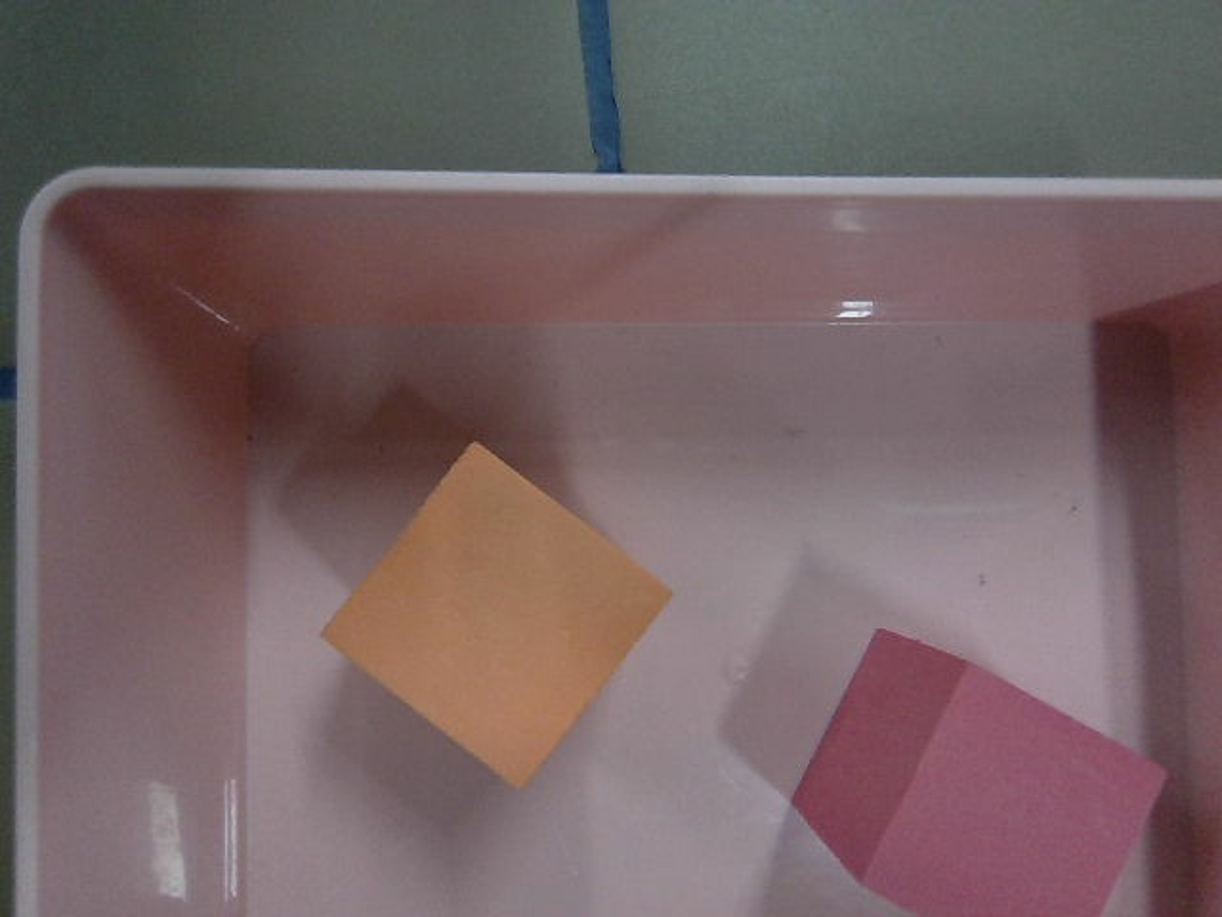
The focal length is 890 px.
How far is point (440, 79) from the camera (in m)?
0.288
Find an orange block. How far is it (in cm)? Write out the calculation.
Pixel: (503, 610)
Edges: (399, 538), (597, 691)
Span in the image = √((597 - 399)² + (691 - 538)²) = 250 px
Real span ≈ 6.2 cm
Depth = focal length · real span / span in the image = 890 · 6.2 / 250 = 22.1 cm
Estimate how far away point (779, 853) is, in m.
0.280
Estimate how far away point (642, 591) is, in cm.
22.2
